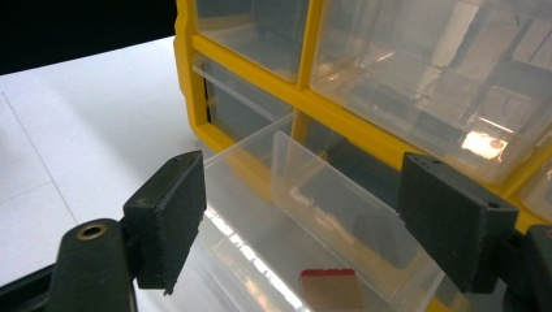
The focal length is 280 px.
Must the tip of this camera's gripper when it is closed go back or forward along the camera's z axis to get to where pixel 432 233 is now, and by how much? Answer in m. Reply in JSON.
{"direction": "back", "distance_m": 0.028}

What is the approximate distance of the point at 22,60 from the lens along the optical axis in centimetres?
57.6

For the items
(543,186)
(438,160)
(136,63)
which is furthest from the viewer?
(136,63)

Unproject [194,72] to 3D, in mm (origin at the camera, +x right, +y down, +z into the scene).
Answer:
(-75, -78, 263)

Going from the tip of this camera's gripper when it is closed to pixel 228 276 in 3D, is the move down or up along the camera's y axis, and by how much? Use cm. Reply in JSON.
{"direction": "down", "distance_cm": 8.4}

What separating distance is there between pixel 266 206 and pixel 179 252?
0.611 ft

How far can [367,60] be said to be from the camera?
15.0cm

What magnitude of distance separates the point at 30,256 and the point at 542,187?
316mm

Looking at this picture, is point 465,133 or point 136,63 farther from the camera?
point 136,63

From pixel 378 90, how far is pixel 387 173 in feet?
0.170

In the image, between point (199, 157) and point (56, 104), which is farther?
point (56, 104)

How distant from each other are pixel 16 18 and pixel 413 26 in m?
0.725

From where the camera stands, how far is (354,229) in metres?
0.176

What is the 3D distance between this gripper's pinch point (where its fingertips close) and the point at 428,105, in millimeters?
77

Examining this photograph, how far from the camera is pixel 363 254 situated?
18.4 cm

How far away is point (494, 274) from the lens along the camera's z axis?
6.9 cm

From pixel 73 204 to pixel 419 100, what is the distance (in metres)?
0.282

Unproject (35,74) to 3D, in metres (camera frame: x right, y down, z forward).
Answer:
(-0.336, -0.114, 0.394)

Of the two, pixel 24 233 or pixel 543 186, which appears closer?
pixel 543 186

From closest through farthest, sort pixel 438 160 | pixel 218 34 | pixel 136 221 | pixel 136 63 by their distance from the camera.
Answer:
pixel 136 221 < pixel 438 160 < pixel 218 34 < pixel 136 63

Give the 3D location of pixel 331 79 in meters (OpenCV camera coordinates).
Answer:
(0.033, -0.045, 0.168)

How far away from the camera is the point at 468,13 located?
0.375 feet

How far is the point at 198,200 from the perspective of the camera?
9.4cm

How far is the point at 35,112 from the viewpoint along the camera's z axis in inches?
13.15

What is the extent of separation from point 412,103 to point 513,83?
4.0 cm

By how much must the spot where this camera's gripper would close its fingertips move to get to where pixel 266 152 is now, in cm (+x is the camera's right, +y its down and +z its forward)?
(-1.5, -0.8, 7.7)

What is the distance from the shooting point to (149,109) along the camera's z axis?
358 mm
